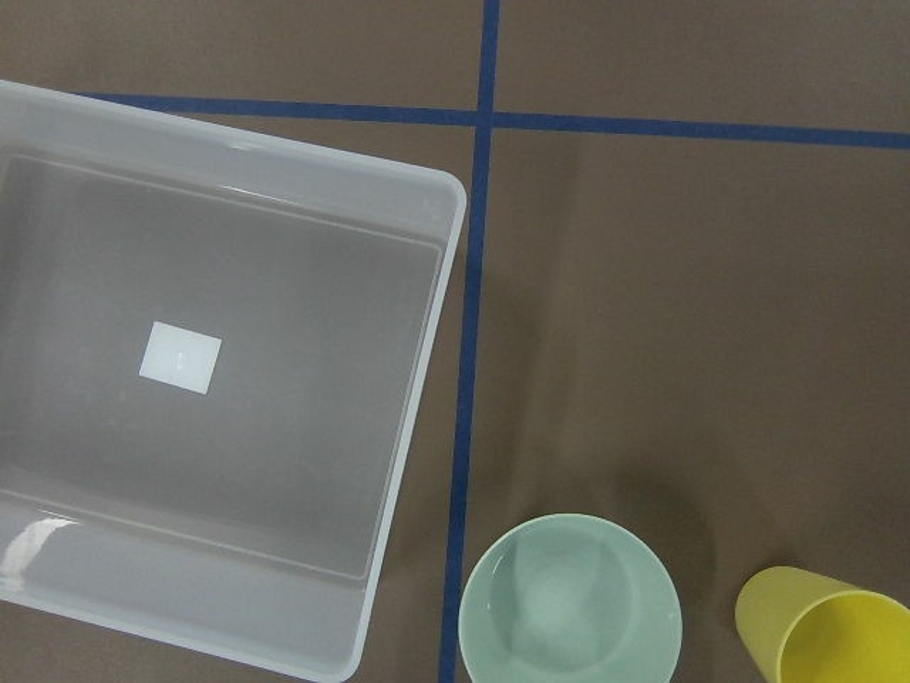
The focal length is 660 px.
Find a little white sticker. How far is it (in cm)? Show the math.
Position in the image: (181, 356)
Opposite edges: (147, 348), (214, 367)
Apparent size = sqrt((214 - 147)**2 + (367 - 348)**2) = 70 px
Physical size ~ 4.5 cm
Distance from the camera = focal length * physical size / apparent size = 660 * 4.5 / 70 = 42.4 cm
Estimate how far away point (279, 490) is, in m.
0.406
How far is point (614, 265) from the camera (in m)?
0.407
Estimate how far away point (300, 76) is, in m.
0.423
